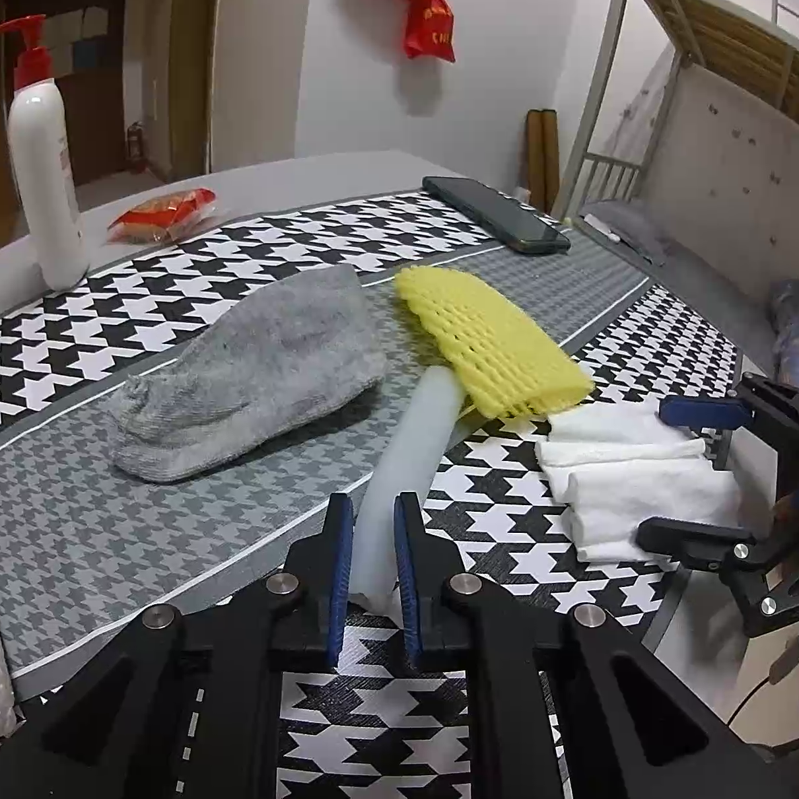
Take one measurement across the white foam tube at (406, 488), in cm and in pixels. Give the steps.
Real size ≈ 1.9 cm
Opposite edges: (372, 477), (426, 495)
Size in pixels = √((426 − 372)² + (495 − 477)²) = 57 px
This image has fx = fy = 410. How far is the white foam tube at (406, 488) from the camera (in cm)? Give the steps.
Distance from the camera = focal length × real size ÷ size in pixels = 410 × 1.9 ÷ 57 = 13.7 cm
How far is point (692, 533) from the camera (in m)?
0.118
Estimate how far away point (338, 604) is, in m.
0.077
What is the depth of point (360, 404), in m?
0.178
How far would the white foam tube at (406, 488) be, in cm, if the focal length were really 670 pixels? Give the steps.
Distance from the camera = focal length × real size ÷ size in pixels = 670 × 1.9 ÷ 57 = 22.3 cm
